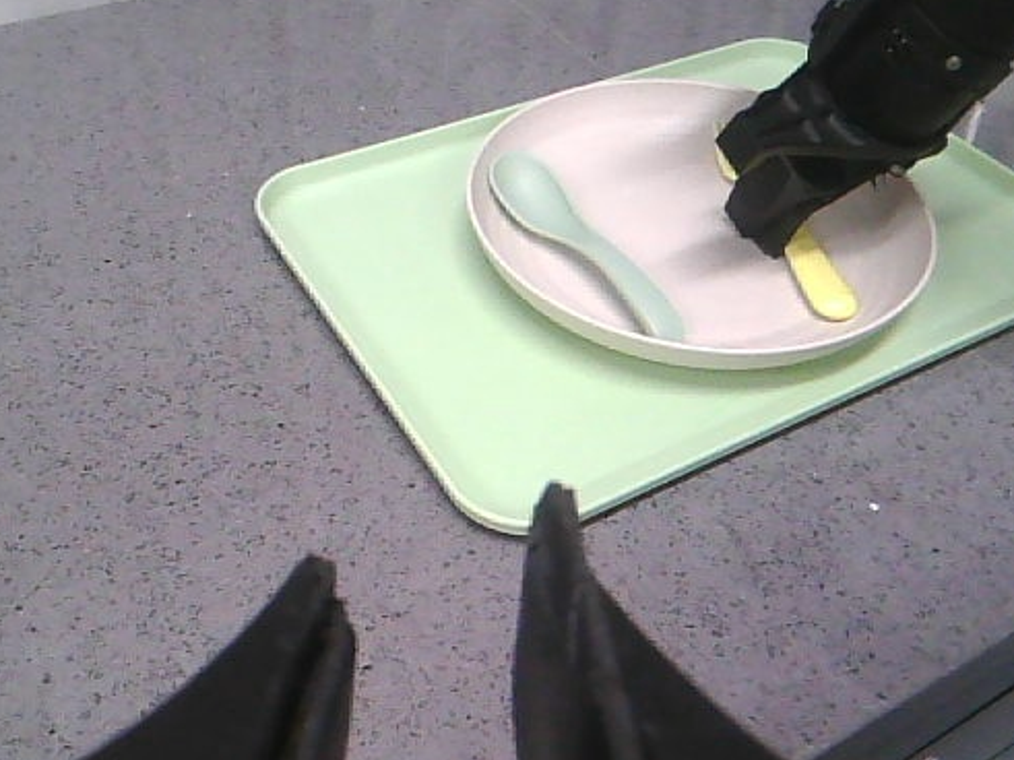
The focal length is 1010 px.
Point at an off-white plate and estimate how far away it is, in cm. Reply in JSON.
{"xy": [626, 143], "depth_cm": 57.4}
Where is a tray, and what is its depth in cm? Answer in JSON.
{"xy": [513, 405], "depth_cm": 43.6}
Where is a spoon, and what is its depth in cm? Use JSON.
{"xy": [525, 188], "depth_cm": 51.9}
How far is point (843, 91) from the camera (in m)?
0.425
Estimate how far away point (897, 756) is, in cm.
34.5
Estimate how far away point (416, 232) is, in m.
0.520
